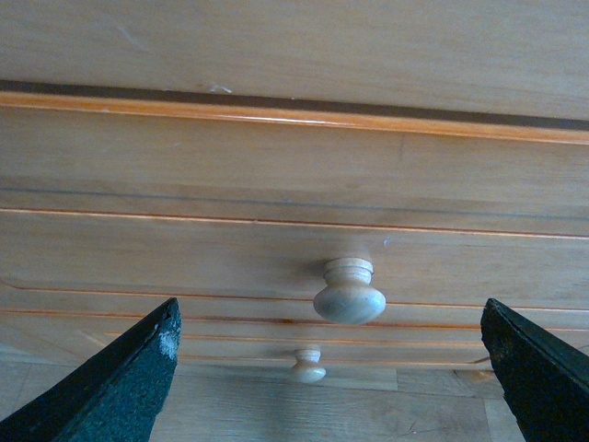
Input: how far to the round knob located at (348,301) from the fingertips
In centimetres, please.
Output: approx 2.0 centimetres
